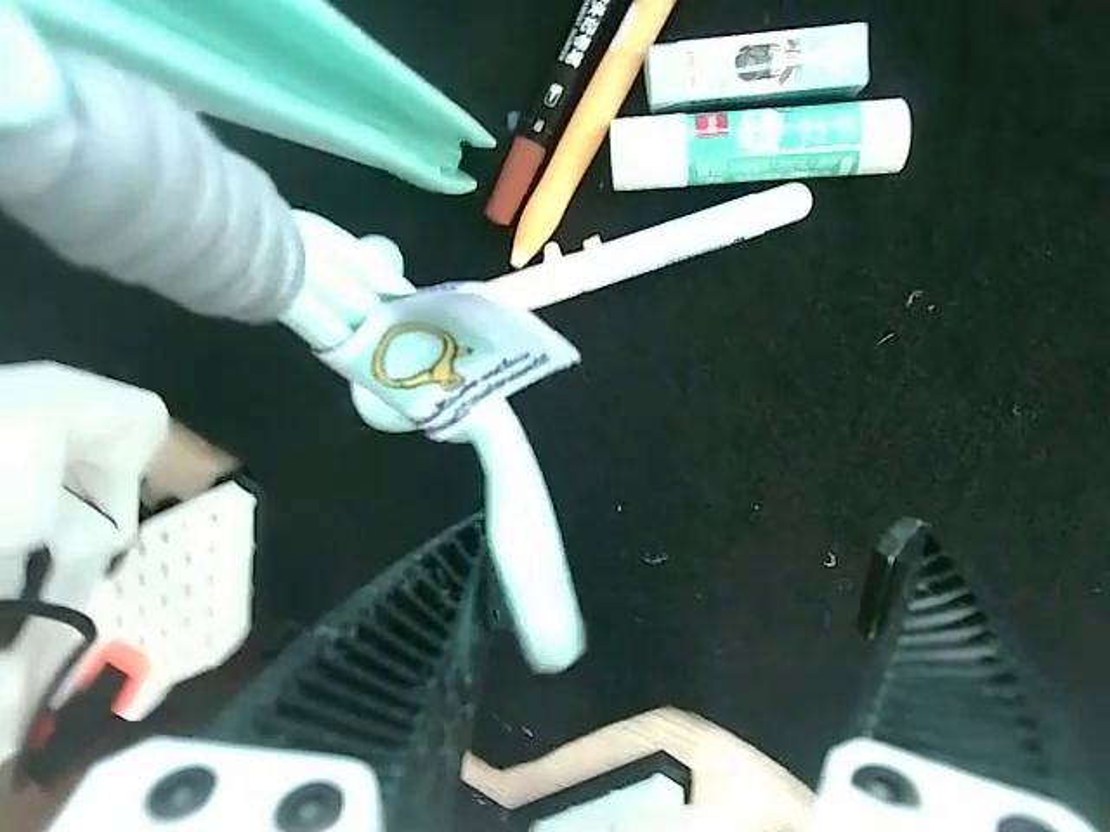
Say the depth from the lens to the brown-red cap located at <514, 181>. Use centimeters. 24.1
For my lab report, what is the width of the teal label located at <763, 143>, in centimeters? 1.9
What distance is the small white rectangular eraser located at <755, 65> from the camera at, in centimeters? 23.1
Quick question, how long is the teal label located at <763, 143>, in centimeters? 5.0
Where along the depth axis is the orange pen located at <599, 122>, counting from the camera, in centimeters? 23.9
